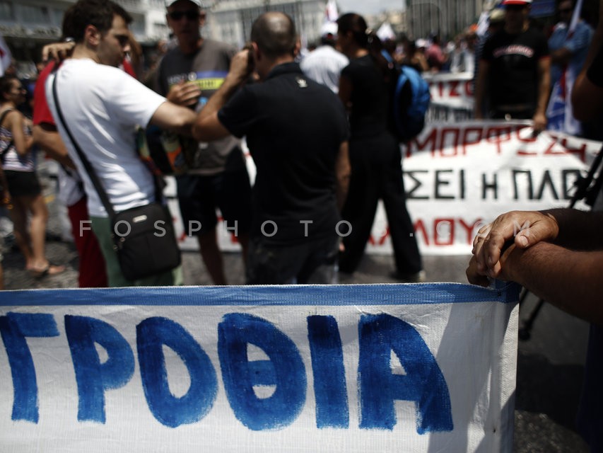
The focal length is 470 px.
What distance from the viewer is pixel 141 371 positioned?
1469 millimetres

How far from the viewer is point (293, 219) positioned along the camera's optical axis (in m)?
2.35

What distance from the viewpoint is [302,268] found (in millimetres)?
2496

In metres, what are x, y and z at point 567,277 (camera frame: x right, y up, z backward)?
(0.50, -0.10, -0.88)

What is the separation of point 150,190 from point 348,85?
161 centimetres

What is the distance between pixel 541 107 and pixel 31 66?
137 ft

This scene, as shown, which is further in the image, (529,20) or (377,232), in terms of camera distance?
(529,20)

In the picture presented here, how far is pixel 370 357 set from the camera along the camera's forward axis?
4.40ft

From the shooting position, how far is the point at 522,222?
109cm

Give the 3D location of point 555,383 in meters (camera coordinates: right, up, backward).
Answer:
(1.33, -0.82, -2.44)

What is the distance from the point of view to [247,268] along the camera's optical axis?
255cm

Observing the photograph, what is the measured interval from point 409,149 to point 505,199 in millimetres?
951

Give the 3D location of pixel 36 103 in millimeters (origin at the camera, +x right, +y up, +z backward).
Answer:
(-1412, 653, -2516)

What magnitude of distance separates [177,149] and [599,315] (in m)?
1.87

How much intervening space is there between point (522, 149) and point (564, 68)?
2.80m

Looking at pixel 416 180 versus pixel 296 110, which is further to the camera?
pixel 416 180

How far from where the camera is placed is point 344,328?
4.40 feet

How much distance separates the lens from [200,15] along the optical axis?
3.15m

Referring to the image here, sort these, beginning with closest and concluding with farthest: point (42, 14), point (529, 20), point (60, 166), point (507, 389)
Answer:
point (507, 389)
point (60, 166)
point (529, 20)
point (42, 14)

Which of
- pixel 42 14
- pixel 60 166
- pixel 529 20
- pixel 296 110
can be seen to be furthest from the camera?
pixel 42 14

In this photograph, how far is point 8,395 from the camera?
1.56 metres

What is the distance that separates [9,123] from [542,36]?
4891mm

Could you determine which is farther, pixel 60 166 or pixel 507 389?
pixel 60 166
